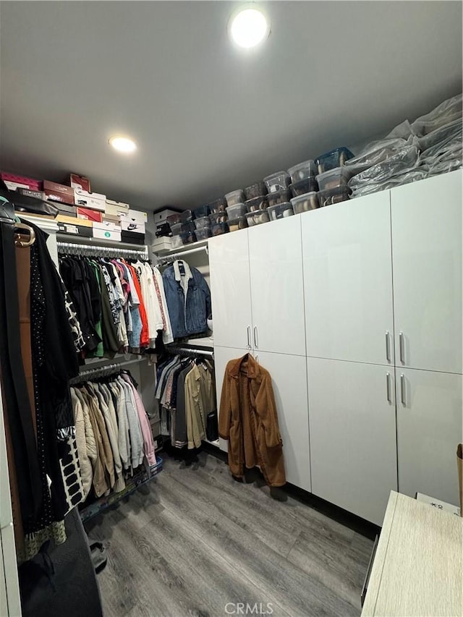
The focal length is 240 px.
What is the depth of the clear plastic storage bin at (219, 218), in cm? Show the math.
Endpoints: (209, 218), (227, 216)
Physical size ≈ 16.8 cm
Size in the image = √((227 − 209)² + (218 − 216)²) = 18 px
Depth = focal length × physical size ÷ size in the image = 240 × 16.8 ÷ 18 = 224.0 cm
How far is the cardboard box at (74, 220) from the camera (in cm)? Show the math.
Endpoints: (56, 217), (92, 223)
Physical size ≈ 28.5 cm
Size in the image = √((92 − 56)² + (223 − 217)²) = 36 px
Depth = focal length × physical size ÷ size in the image = 240 × 28.5 ÷ 36 = 190.0 cm
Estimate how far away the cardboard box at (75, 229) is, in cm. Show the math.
Endpoints: (57, 226), (92, 232)
Physical size ≈ 27.7 cm
Size in the image = √((92 − 57)² + (232 − 226)²) = 36 px
Depth = focal length × physical size ÷ size in the image = 240 × 27.7 ÷ 36 = 184.7 cm
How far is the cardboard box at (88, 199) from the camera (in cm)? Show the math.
Endpoints: (73, 196), (106, 204)
Physical size ≈ 27.8 cm
Size in the image = √((106 − 73)² + (204 − 196)²) = 34 px
Depth = focal length × physical size ÷ size in the image = 240 × 27.8 ÷ 34 = 196.2 cm
